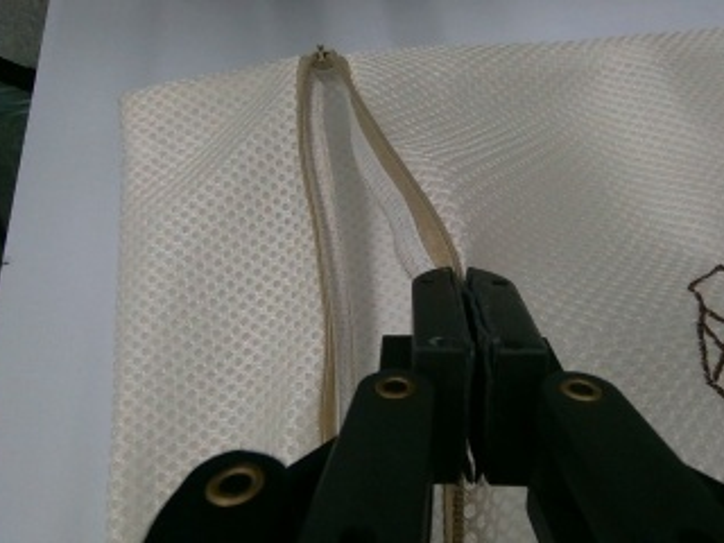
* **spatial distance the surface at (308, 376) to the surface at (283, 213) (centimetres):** 6.0
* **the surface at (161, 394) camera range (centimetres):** 16.5
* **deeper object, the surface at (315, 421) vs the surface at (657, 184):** surface at (657, 184)
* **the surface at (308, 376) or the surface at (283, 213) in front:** surface at (308, 376)
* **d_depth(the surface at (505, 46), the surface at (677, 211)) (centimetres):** 4.3
